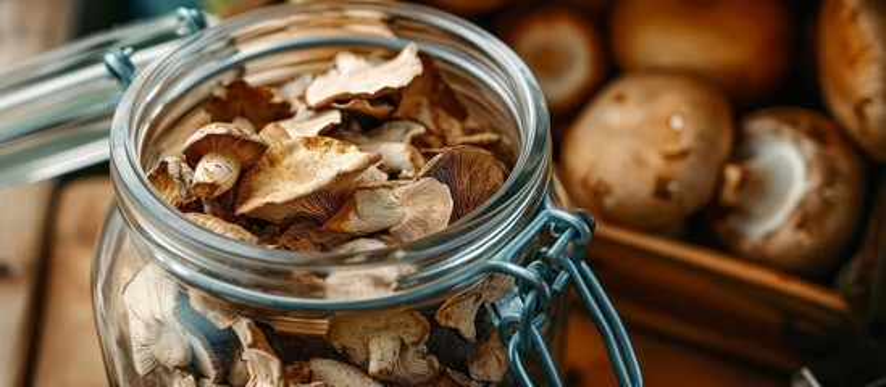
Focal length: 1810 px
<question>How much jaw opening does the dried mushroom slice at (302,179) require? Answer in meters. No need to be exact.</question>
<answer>approximately 0.02 m</answer>
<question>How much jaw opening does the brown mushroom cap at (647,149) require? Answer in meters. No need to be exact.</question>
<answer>approximately 0.05 m</answer>
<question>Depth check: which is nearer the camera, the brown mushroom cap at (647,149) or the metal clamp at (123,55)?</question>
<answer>the metal clamp</answer>
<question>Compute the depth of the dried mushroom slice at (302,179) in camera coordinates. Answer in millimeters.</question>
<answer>approximately 391 mm</answer>
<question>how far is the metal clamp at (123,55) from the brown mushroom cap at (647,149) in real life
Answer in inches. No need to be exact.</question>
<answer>approximately 6 in</answer>
